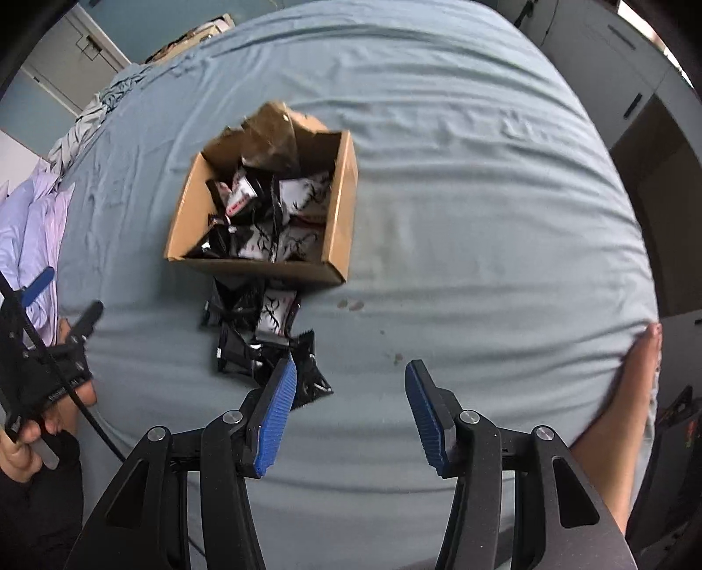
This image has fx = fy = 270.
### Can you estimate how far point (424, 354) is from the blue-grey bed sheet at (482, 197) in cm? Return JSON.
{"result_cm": 15.8}

